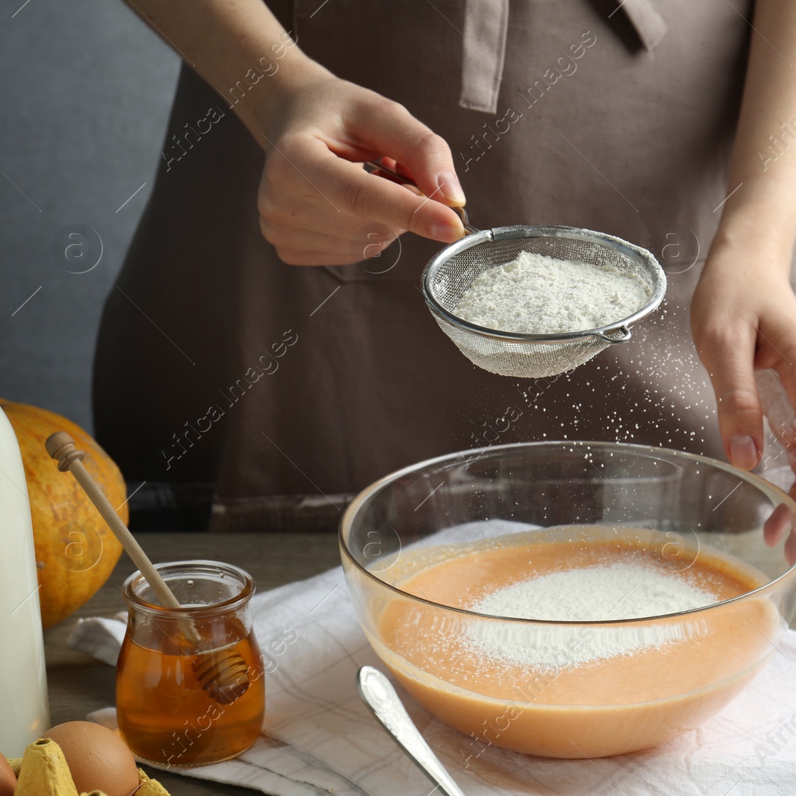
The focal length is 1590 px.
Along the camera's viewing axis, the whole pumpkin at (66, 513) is 34.4 in out.
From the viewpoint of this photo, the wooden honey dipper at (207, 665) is 30.0 in away.
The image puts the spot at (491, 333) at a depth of 32.2 in.
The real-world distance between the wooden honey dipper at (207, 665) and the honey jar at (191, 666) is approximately 0.3 in.
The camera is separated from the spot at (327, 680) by 33.3 in.
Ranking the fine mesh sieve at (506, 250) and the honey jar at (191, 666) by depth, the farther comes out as the fine mesh sieve.
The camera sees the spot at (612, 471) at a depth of 37.0 in.
